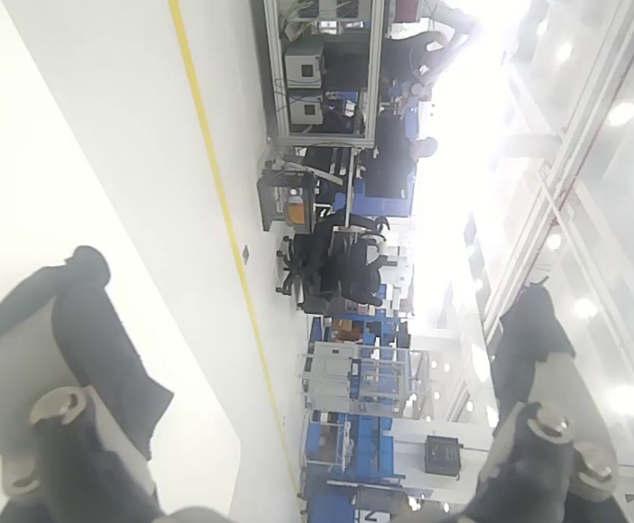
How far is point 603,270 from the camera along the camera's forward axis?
5.42 metres

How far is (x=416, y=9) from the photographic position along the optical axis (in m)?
3.09

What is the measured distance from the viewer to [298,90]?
3.27 m

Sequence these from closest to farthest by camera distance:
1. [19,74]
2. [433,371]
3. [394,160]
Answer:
[19,74] < [394,160] < [433,371]

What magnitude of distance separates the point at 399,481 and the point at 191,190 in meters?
5.59

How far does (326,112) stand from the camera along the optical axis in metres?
3.67

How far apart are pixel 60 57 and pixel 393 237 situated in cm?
435.2

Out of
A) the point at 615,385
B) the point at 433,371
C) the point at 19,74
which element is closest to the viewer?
the point at 19,74

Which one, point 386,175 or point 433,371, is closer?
point 386,175

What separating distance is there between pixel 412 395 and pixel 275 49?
18.347 feet

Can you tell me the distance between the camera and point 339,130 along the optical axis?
11.821 ft

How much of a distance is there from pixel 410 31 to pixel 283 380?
12.298 ft

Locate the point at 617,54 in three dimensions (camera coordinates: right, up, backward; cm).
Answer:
(322.2, 219.8, -438.1)

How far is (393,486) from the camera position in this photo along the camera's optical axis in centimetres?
580.9

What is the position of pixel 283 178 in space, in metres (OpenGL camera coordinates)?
(-0.253, 0.625, -3.102)

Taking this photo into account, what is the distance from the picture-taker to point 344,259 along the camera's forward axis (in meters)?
4.21

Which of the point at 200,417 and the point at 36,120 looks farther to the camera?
the point at 200,417

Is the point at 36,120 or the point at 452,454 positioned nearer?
the point at 36,120

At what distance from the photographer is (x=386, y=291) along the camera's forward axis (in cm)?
513.7

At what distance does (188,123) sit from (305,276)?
89.63 inches

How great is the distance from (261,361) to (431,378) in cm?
400.3

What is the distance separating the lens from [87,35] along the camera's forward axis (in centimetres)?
131.3

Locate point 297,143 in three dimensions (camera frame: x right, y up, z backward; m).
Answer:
(-0.164, 0.971, -3.413)
